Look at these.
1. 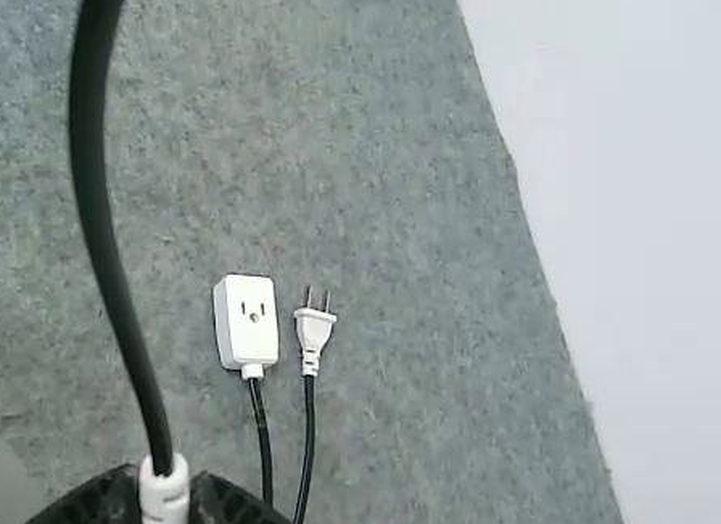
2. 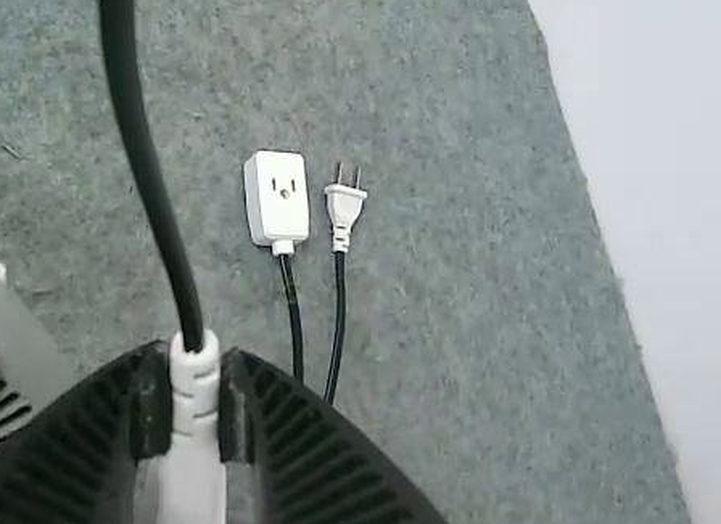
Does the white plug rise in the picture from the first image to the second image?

yes

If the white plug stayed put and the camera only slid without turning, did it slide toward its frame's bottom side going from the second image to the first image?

no

